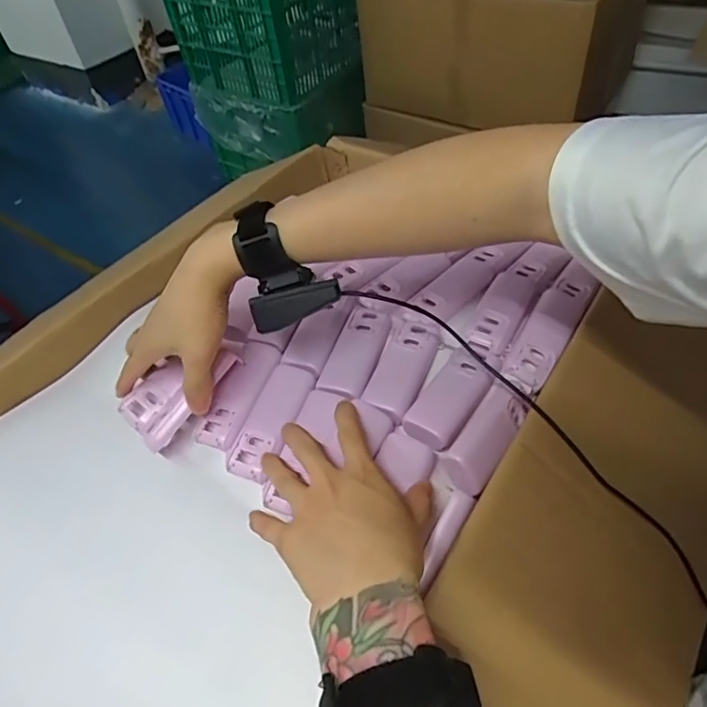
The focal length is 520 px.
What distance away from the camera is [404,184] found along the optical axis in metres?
0.333

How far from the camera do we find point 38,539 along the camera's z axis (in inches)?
17.88

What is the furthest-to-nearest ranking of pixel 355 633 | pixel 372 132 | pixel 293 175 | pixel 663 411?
pixel 372 132 > pixel 293 175 > pixel 663 411 > pixel 355 633

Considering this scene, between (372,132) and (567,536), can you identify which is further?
(372,132)

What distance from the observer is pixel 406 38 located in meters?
1.317

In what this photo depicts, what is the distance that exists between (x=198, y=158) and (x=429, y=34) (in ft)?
3.722

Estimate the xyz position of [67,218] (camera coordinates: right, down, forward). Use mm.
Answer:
(-971, -458, 1780)

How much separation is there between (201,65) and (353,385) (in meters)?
1.487

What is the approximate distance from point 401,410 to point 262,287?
15.0 centimetres

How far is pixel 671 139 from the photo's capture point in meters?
0.253

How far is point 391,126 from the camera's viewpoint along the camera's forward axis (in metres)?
1.502

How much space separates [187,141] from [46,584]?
2029 mm

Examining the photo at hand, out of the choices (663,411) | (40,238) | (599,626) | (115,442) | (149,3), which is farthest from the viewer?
(149,3)

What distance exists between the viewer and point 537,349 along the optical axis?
468 mm

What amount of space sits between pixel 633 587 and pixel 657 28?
155.5cm

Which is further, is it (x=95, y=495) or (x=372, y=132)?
(x=372, y=132)

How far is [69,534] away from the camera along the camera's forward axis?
1.529 feet

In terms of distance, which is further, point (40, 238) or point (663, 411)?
point (40, 238)

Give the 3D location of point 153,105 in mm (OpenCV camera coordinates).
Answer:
(-904, -1121, 2364)

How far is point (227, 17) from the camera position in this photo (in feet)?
4.583

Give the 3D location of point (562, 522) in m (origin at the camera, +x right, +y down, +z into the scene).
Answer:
(0.151, 0.122, 0.378)

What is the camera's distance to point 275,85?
1473mm

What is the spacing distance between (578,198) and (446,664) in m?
0.238
